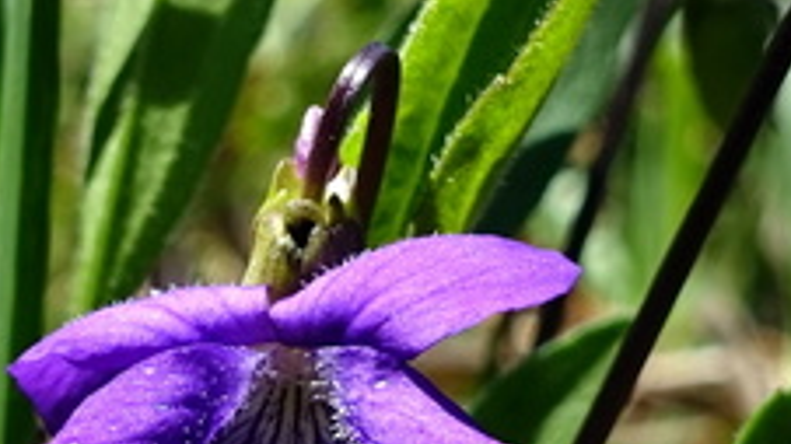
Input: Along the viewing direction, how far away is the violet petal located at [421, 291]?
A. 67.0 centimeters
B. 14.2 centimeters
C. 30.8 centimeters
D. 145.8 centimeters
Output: B.
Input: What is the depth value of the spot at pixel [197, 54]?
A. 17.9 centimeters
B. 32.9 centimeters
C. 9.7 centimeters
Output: A.
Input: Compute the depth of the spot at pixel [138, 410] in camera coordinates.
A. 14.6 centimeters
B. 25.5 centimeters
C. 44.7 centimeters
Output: A.
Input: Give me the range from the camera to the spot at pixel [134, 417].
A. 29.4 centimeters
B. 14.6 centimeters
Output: B.
